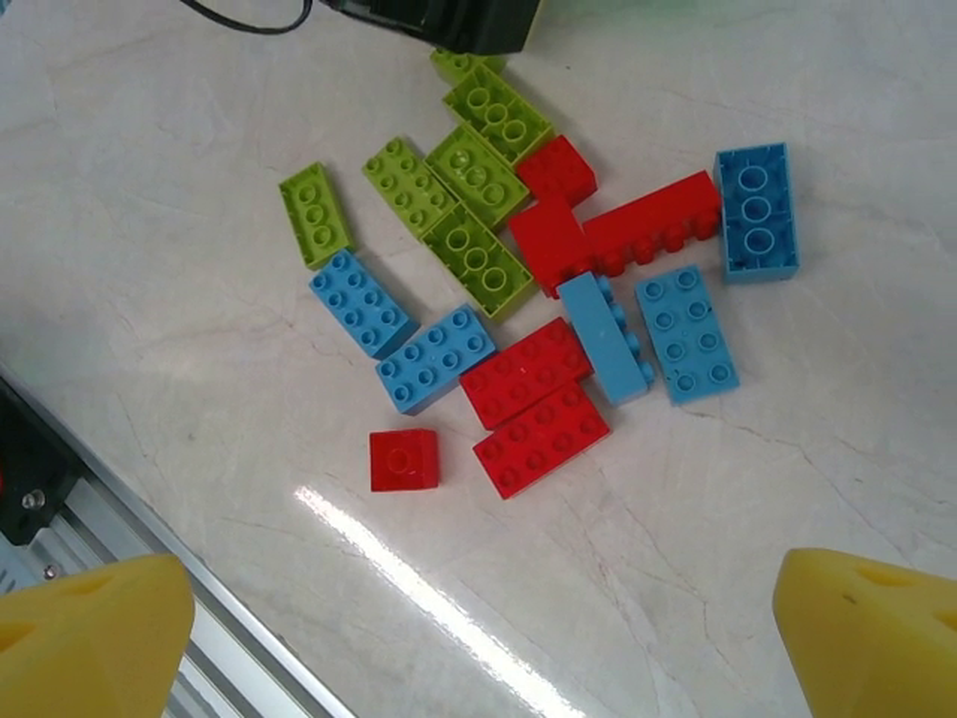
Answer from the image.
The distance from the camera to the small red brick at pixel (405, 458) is 31.3 cm.
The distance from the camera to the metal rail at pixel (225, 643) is 34.6 cm.
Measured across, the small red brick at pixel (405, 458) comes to 3.7 cm.
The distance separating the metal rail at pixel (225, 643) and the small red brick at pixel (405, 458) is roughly 16.4 cm.
